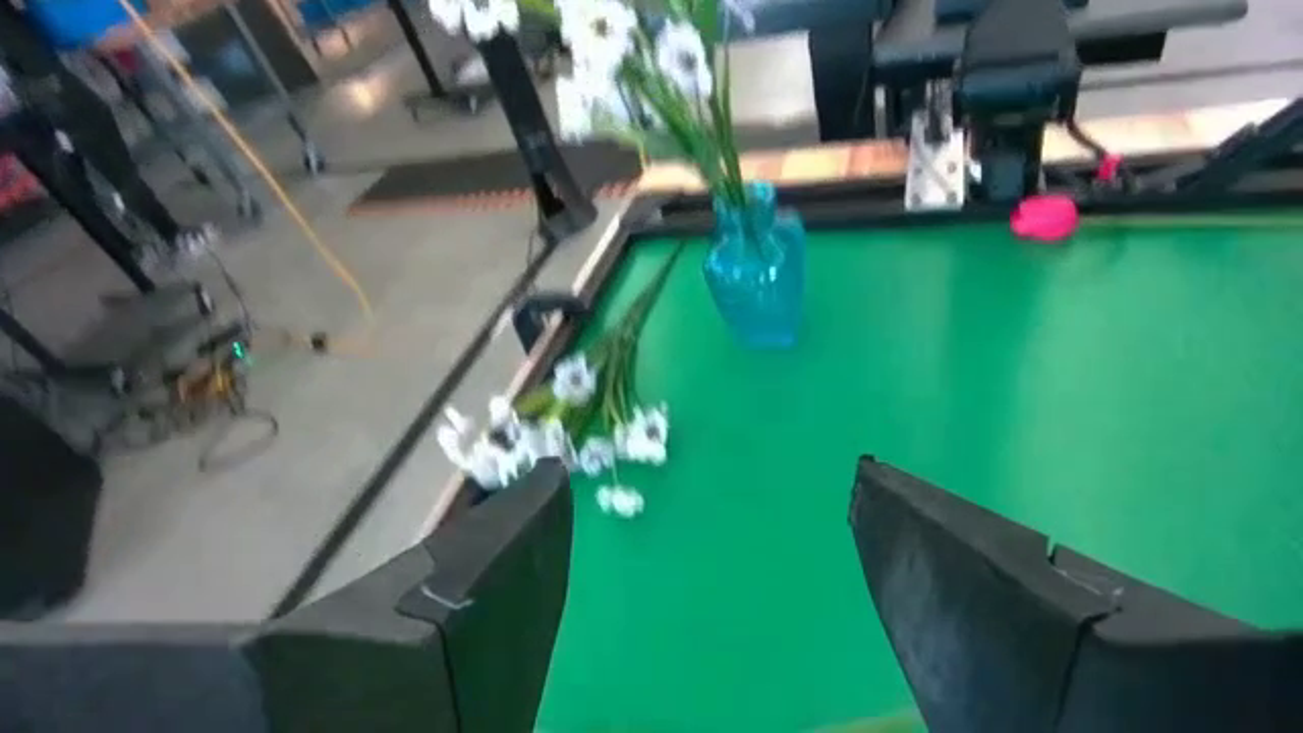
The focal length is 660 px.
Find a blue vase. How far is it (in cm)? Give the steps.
Location: (754, 267)
Edge pixels: (751, 347), (758, 182)
Apparent size = √((758 - 751)² + (347 - 182)²) = 165 px
Physical size ≈ 12.9 cm
Distance from the camera = focal length · physical size / apparent size = 660 · 12.9 / 165 = 51.6 cm
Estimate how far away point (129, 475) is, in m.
2.111
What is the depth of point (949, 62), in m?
0.746
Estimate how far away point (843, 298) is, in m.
0.559
